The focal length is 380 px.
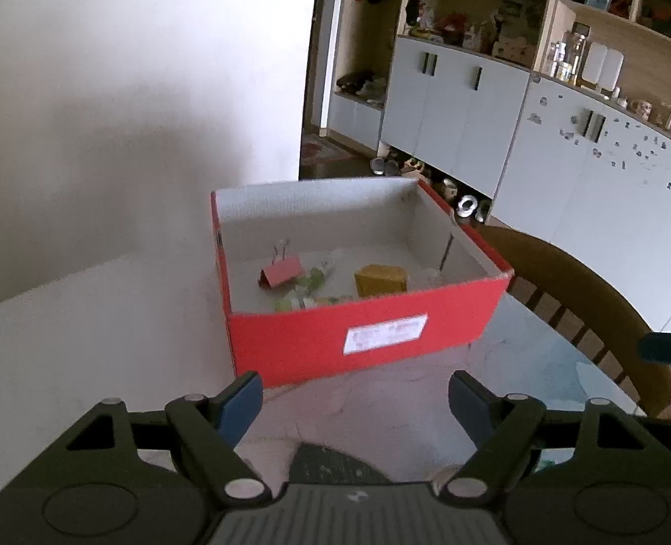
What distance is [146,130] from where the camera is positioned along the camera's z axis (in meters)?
0.923

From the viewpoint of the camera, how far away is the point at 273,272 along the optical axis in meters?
0.425

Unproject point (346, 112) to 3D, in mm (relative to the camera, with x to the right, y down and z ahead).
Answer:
(73, -1234, 2740)

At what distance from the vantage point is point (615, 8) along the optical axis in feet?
3.594

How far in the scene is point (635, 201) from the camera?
1.315 metres

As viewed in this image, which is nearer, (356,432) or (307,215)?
(356,432)

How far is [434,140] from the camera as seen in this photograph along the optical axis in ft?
7.177

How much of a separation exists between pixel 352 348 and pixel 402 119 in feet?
7.592

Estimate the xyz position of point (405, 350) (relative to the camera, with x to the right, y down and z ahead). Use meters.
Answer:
(0.069, 0.078, 0.367)

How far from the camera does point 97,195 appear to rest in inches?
36.28

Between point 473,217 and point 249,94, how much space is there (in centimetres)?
156.3

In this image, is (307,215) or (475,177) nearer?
(307,215)

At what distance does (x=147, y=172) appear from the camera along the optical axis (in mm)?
996

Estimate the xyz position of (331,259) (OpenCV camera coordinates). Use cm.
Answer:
(-0.5, -1.7, 47.5)

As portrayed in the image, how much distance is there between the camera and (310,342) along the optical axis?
30.4 cm

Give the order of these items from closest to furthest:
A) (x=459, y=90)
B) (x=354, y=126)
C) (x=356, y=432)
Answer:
1. (x=356, y=432)
2. (x=459, y=90)
3. (x=354, y=126)

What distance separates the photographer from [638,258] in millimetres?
1378

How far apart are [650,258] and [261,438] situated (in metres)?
1.863

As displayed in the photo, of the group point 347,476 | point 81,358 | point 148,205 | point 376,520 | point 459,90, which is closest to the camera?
point 376,520

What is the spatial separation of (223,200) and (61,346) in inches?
10.08

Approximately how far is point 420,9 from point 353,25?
662 millimetres

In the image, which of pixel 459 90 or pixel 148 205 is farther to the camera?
pixel 459 90

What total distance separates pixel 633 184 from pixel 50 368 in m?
1.995
